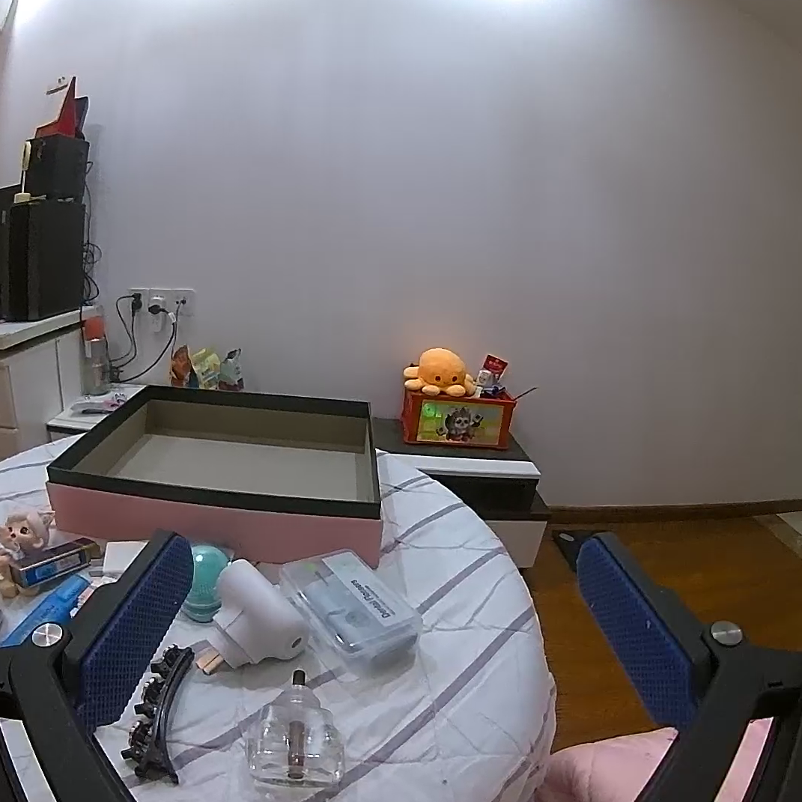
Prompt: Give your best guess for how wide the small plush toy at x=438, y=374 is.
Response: 190 millimeters

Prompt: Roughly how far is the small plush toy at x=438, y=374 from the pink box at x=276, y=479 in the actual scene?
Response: 933 millimeters

